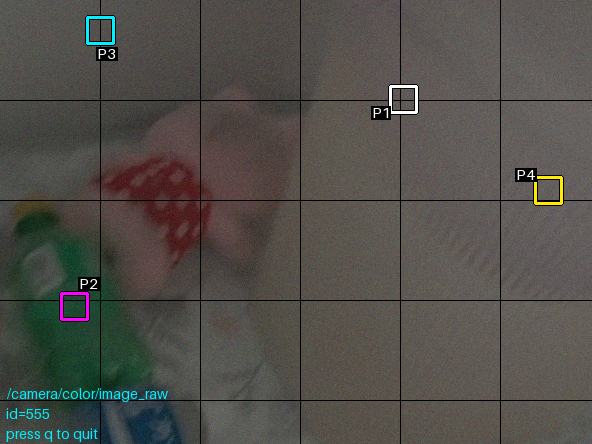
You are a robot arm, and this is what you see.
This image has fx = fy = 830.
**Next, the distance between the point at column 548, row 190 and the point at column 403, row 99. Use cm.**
~8.4 cm

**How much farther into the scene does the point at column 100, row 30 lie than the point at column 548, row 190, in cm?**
~31.9 cm

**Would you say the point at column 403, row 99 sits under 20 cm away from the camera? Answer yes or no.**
no

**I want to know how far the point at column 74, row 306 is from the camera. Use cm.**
~48.7 cm

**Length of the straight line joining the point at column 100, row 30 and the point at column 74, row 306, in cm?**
~27.4 cm

